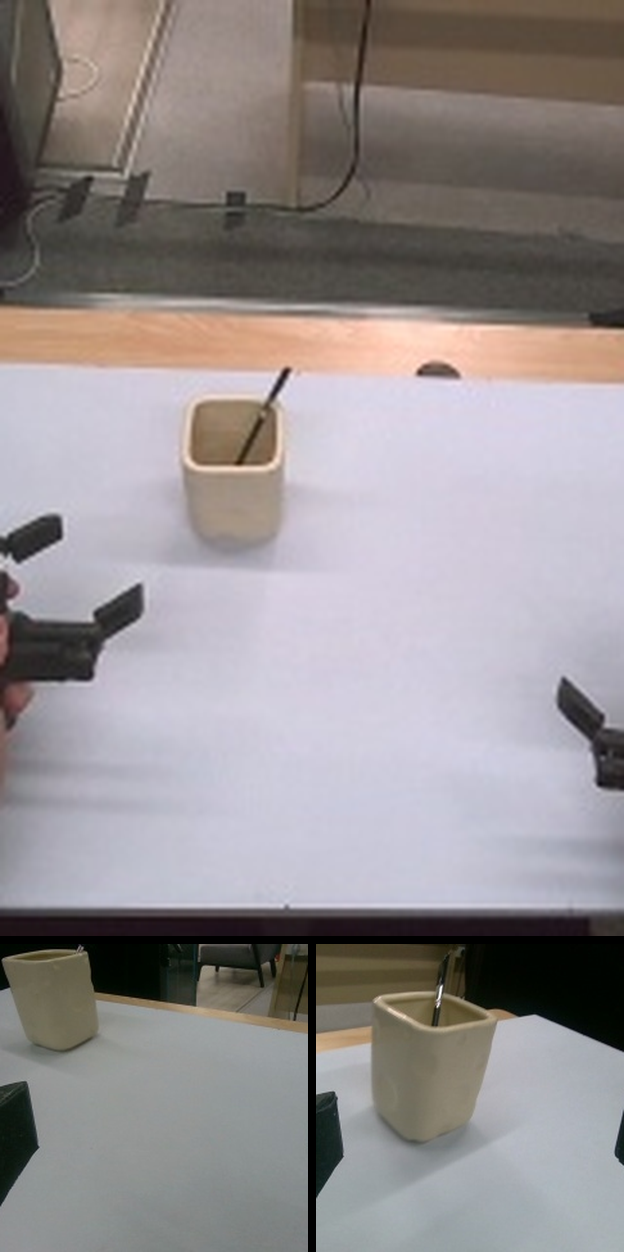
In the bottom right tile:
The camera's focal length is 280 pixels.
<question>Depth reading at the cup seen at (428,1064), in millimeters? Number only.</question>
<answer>196</answer>
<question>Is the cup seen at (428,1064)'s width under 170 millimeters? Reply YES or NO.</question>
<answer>YES.</answer>
